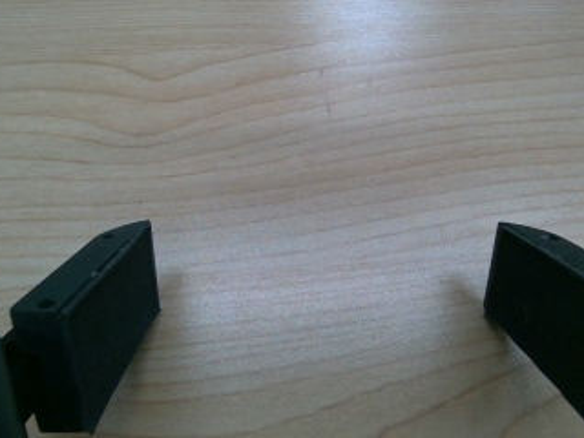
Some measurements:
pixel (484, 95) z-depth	0.14 m
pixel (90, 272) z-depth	0.07 m
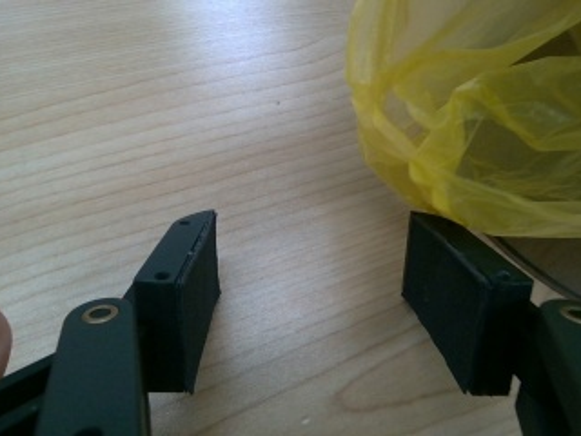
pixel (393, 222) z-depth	0.12 m
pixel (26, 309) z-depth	0.10 m
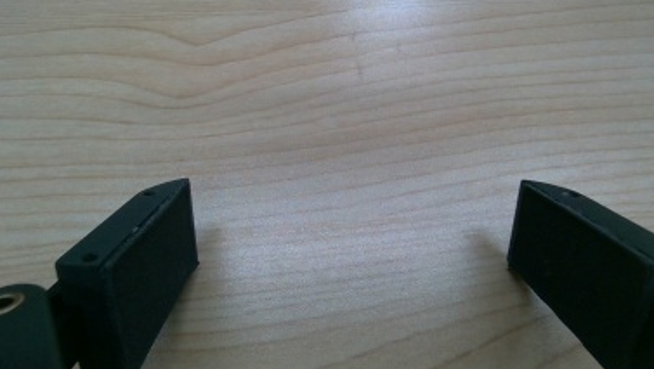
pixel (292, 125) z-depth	0.12 m
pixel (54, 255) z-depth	0.10 m
